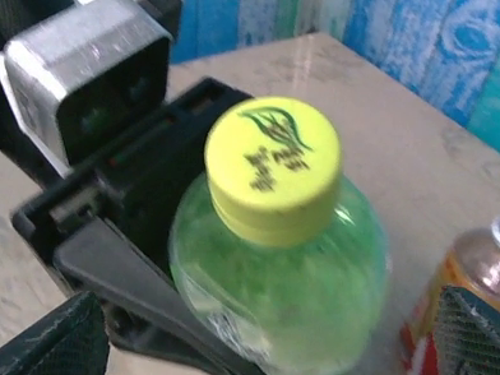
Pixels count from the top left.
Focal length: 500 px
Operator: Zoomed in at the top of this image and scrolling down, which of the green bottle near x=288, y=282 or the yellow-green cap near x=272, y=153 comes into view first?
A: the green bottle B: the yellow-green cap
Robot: B
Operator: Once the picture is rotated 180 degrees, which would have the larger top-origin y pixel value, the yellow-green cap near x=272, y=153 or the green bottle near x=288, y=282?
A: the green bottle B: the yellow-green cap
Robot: B
